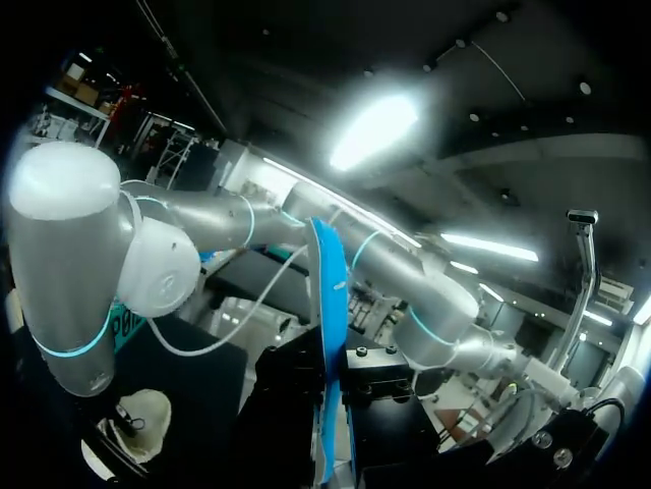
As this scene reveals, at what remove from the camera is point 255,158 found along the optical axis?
530.3 cm

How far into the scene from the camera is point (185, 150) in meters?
3.44

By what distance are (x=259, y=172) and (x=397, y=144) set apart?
376.0 cm

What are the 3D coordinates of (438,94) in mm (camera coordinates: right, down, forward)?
(1229, -1796, 1747)

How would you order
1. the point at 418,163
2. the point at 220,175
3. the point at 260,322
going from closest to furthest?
the point at 260,322 < the point at 220,175 < the point at 418,163

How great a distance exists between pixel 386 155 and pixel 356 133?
99.9 cm

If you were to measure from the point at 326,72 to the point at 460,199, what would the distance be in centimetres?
330.7

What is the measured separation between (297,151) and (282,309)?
491.9 cm

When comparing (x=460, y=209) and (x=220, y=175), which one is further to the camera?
(x=460, y=209)

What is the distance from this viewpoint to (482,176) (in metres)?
2.67

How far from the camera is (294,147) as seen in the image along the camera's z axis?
5.02m

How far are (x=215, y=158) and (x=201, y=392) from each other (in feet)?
5.79

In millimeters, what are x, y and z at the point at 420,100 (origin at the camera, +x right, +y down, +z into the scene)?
(1091, -1849, 1999)

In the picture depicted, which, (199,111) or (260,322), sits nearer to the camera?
(260,322)

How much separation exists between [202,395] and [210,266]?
1099mm

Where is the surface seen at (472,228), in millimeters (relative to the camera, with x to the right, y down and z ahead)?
(3375, -532, 4349)

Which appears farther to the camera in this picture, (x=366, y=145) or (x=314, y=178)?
(x=314, y=178)

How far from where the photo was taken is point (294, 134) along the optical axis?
4.40 m

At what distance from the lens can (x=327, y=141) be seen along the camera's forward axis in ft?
13.53

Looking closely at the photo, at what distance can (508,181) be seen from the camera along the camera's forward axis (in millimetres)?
2344

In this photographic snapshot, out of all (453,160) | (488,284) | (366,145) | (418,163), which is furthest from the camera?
(488,284)

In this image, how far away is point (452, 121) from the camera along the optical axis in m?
2.05

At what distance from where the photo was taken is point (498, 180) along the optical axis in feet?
8.16
